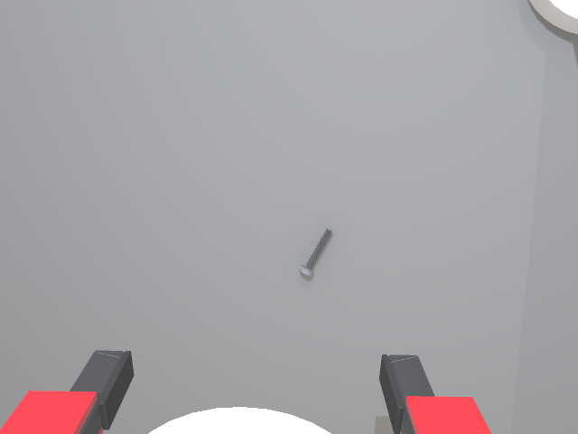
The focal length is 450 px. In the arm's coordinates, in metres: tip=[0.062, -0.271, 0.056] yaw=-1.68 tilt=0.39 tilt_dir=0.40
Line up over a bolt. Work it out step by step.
Bolt: at (315, 254)
Spot straight below the gripper: (304, 298)
Gap right in the image ≈ 0.008 m
Gap up in the image ≈ 0.031 m
Image right, in the arm's axes = (cos(yaw), sin(yaw)) = (cos(-1.68), sin(-1.68)) = (-0.109, -0.994)
Image up, in the arm's axes = (-sin(yaw), cos(yaw)) = (0.994, -0.109)
Move = gap right * image right + gap up * image up = 0.008 * (-0.109, -0.994) + 0.031 * (0.994, -0.109) = (0.030, -0.011) m
Target = tip + move = (0.062, -0.271) + (0.030, -0.011) = (0.092, -0.282) m
Distance to move = sqrt(0.030^2 + (-0.011)^2) = 0.032 m
Lined up before moving (within 0.02 m)? 0.032 >= 0.02, so no
